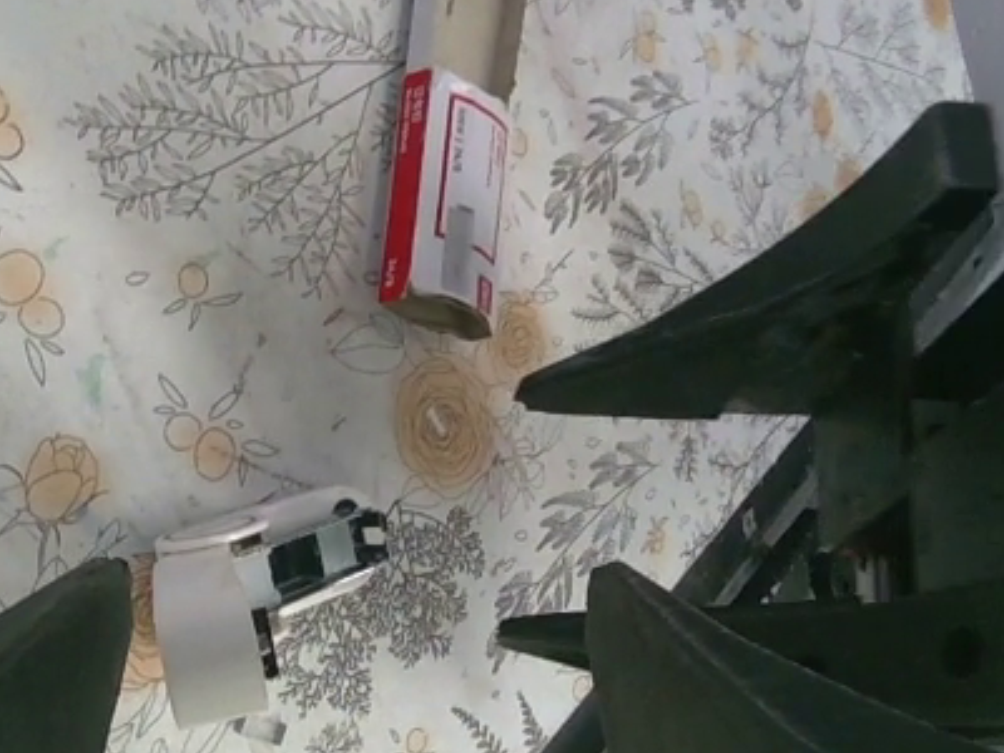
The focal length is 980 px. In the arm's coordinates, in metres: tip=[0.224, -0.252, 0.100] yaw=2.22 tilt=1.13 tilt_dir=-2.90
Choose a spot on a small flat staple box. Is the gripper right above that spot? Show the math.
Small flat staple box: at (445, 192)
Where the gripper would land: (97, 568)
Offset right in the image ~ 0.087 m
Offset up in the image ~ 0.101 m
Image right, in the arm's axes = (cos(yaw), sin(yaw)) = (cos(2.22), sin(2.22)) = (-0.605, 0.797)
Image up, in the arm's axes = (-sin(yaw), cos(yaw)) = (-0.797, -0.605)
Move = offset right * image right + offset up * image up = 0.087 * (-0.605, 0.797) + 0.101 * (-0.797, -0.605) = (-0.133, 0.008) m
Target = tip + move = (0.224, -0.252) + (-0.133, 0.008) = (0.091, -0.244) m
Distance to move = sqrt((-0.133)**2 + 0.008**2) = 0.133 m
Lined up (within 0.02 m)? 0.133 >= 0.02, so no
